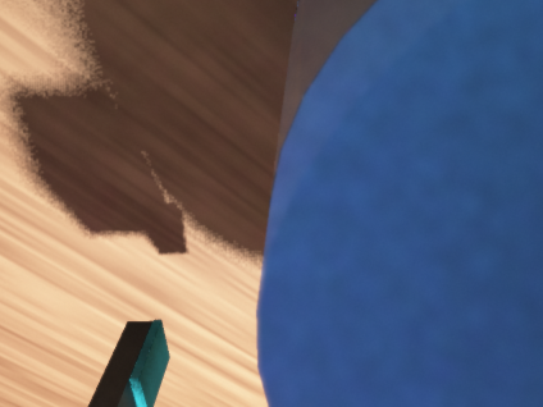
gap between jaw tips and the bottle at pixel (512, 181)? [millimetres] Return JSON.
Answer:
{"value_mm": 105}
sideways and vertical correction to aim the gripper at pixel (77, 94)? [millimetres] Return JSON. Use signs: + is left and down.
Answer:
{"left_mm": 59, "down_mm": -48}
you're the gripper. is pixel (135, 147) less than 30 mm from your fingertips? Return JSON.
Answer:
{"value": false}
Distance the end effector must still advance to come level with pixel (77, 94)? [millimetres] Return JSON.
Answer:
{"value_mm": 31}
